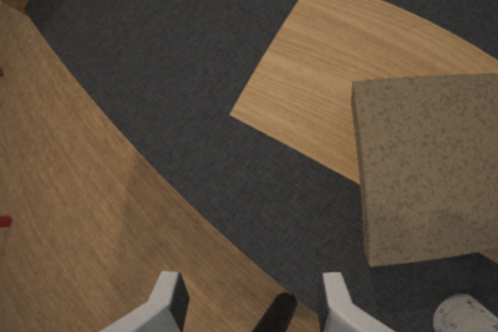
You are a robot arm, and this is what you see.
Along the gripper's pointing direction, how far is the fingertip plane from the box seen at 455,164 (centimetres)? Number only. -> 9.2
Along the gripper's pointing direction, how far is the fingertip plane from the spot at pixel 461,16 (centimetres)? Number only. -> 22.9
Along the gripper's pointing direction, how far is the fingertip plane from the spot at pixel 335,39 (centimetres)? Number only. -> 24.2
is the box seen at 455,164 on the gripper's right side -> Yes.
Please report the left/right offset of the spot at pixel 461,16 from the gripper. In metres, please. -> 0.233 right
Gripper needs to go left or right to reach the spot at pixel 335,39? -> right
